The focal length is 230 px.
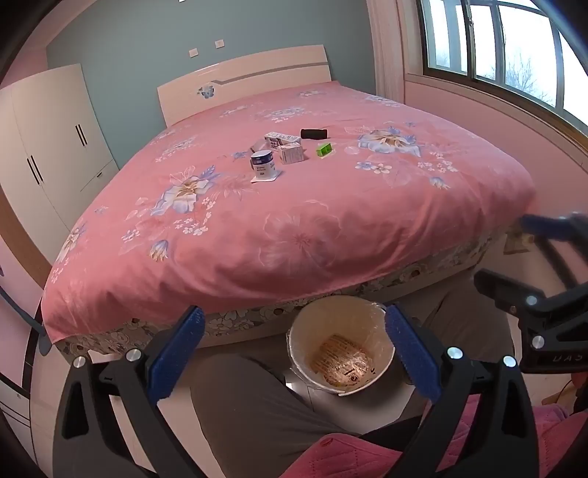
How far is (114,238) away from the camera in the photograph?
461 millimetres

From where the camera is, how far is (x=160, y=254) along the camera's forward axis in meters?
0.386

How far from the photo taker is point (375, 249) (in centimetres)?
41.5

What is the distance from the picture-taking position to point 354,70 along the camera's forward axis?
184.7 cm

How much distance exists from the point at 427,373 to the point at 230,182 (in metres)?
0.541

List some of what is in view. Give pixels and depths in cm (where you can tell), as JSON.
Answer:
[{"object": "bed", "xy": [294, 228], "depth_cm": 39.7}, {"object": "printed wrapper", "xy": [343, 359], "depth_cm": 67.7}, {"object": "blue-and-white cup", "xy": [264, 163], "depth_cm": 47.9}, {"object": "black roll", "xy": [314, 134], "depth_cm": 66.0}, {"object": "green box", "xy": [324, 149], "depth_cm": 55.9}, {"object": "white lined bin", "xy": [301, 359]}]

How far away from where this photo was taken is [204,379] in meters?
0.286

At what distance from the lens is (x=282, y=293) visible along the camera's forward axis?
431 millimetres

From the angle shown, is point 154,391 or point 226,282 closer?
point 154,391

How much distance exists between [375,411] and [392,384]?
0.351ft

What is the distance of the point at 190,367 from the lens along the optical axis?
71.9 cm

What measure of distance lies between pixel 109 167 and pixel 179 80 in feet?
4.220

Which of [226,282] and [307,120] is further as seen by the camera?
[307,120]

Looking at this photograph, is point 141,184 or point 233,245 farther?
point 141,184

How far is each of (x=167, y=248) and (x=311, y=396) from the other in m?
0.617

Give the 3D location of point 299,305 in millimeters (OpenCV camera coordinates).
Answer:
(7, 152, 544)

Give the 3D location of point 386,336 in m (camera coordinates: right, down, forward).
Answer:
(0.217, 0.223, 0.485)

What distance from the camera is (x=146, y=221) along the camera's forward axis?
19.16 inches
